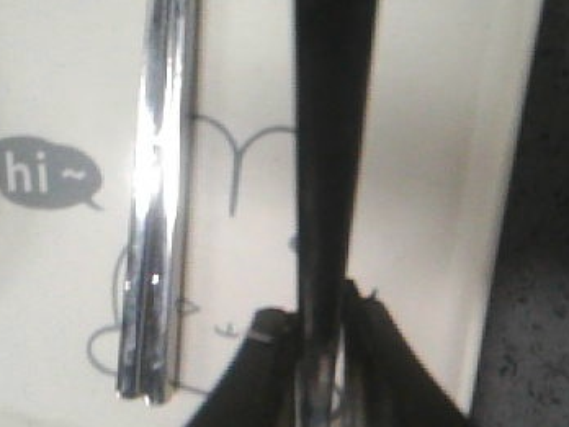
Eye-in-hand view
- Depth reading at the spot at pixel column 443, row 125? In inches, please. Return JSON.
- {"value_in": 7}
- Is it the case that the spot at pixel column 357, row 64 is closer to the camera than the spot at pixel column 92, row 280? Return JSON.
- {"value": true}
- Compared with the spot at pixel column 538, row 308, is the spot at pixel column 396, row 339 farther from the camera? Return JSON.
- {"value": false}
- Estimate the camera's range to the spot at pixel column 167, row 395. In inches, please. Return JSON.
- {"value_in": 8}
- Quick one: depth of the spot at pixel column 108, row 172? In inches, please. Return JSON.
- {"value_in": 8}
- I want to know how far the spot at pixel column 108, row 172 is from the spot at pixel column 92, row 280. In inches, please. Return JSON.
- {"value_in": 1}
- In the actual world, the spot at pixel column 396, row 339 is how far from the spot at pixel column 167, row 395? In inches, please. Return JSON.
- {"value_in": 5}
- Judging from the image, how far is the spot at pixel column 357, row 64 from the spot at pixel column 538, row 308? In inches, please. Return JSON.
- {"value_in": 5}
